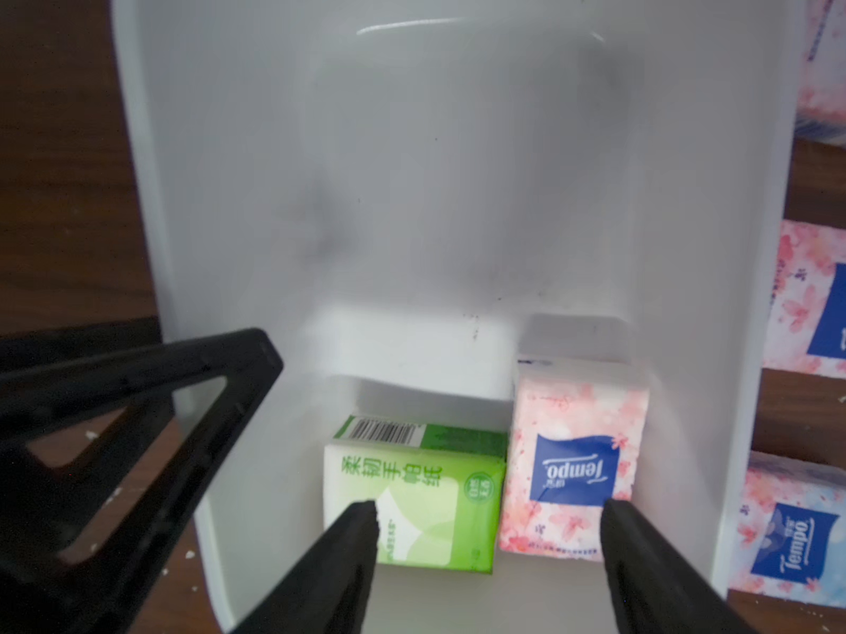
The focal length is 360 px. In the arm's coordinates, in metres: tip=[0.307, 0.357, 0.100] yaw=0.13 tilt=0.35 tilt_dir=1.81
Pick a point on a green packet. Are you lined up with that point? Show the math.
Green packet: at (428, 469)
Spot straight below the gripper: (484, 417)
Gap right in the image: about -0.023 m
Gap up in the image: about -0.010 m
Image right, in the arm's axes = (cos(yaw), sin(yaw)) = (cos(0.13), sin(0.13)) = (0.992, 0.130)
Image up, in the arm's axes = (-sin(yaw), cos(yaw)) = (-0.130, 0.992)
Move = gap right * image right + gap up * image up = -0.023 * (0.992, 0.130) + (-0.010) * (-0.130, 0.992) = (-0.022, -0.013) m
New position = tip + move = (0.307, 0.357) + (-0.022, -0.013) = (0.285, 0.344) m
Length of the move = sqrt((-0.022)^2 + (-0.013)^2) = 0.026 m
Lined up (within 0.02 m)? 0.026 >= 0.02, so no
